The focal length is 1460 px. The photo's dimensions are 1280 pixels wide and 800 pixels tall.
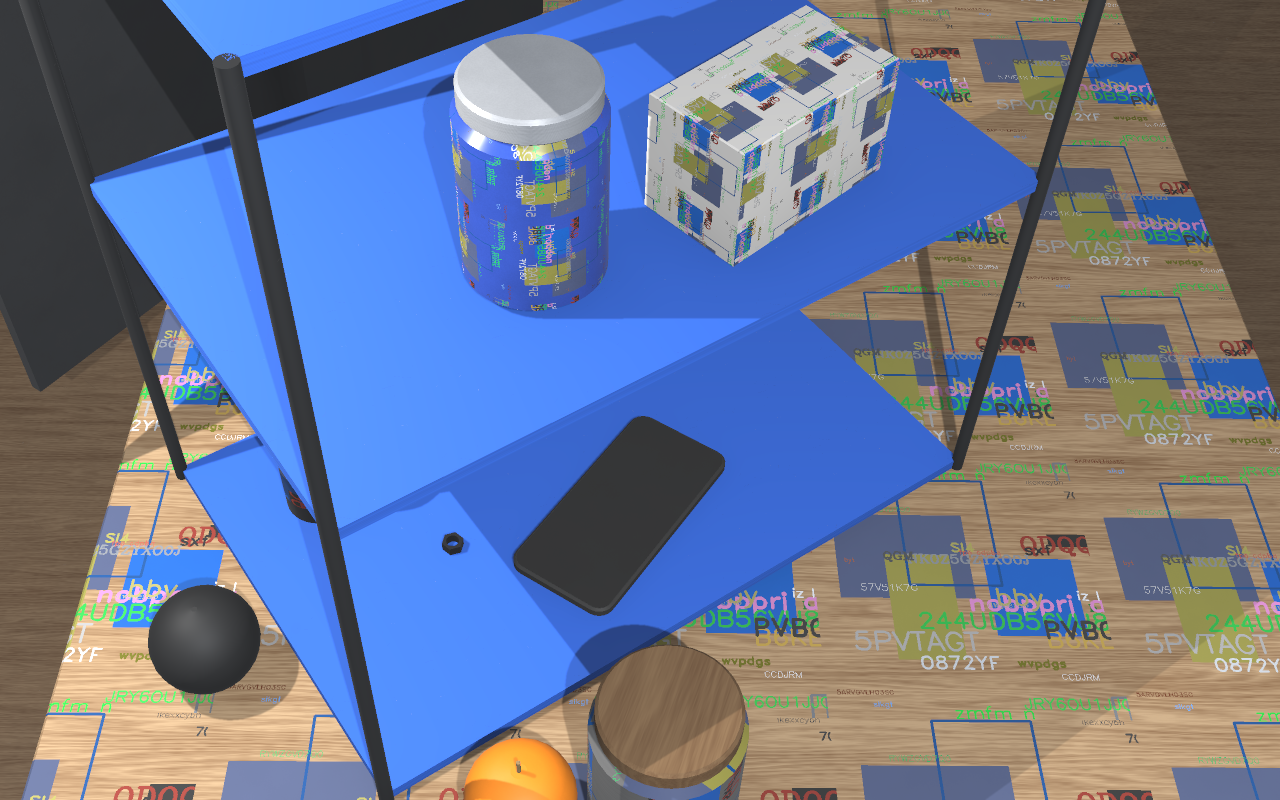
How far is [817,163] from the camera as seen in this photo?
31.39 inches

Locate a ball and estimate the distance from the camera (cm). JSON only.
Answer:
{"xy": [204, 639], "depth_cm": 87.0}

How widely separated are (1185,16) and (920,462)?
2063 mm

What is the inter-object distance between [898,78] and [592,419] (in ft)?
1.072

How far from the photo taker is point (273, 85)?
39.57 inches

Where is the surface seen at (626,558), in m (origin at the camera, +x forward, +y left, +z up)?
(0.972, 0.009, -0.105)

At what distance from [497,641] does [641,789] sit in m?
0.192

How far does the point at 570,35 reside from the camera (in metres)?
0.936

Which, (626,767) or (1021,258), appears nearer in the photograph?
(626,767)

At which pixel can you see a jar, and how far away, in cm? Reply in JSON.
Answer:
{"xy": [532, 170], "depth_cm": 69.1}

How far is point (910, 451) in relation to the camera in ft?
3.450

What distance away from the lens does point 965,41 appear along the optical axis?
140.7cm

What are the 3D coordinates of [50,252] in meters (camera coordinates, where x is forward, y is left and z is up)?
(0.902, 0.364, 0.091)

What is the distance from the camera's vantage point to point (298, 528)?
3.249 ft

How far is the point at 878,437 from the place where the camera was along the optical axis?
1060mm

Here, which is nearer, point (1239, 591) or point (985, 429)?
point (1239, 591)

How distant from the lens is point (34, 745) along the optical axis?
5.566 ft

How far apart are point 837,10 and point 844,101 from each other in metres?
0.698

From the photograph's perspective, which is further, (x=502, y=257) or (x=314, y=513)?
(x=502, y=257)
